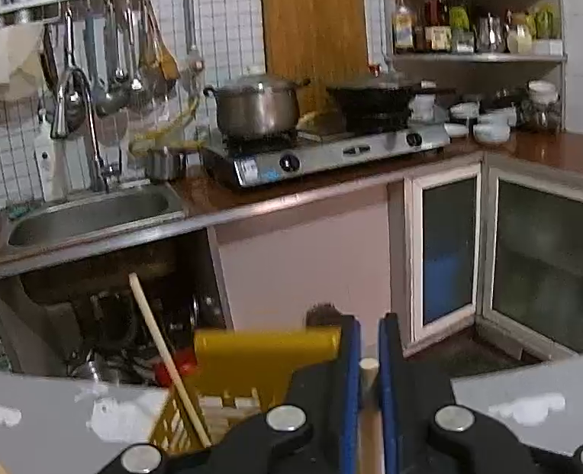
Question: Locate a yellow perforated plastic utensil basket and estimate the distance from the camera (m).
Answer: (243, 384), 0.34m

Question: At which pixel can you see the gas stove, and how far away, in m?
Answer: (326, 154), 1.27m

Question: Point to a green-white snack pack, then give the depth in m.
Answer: I don't see the green-white snack pack anywhere in the frame.

Question: I'd like the distance from the camera to the steel sink. Tell me briefly.
Answer: I'd say 1.23m.

